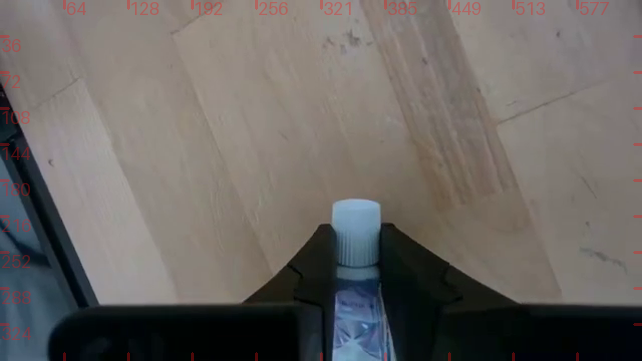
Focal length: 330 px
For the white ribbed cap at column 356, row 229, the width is 0.013 m.
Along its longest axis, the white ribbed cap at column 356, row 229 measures 0.021 m.
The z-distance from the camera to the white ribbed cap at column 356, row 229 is 0.094 m.
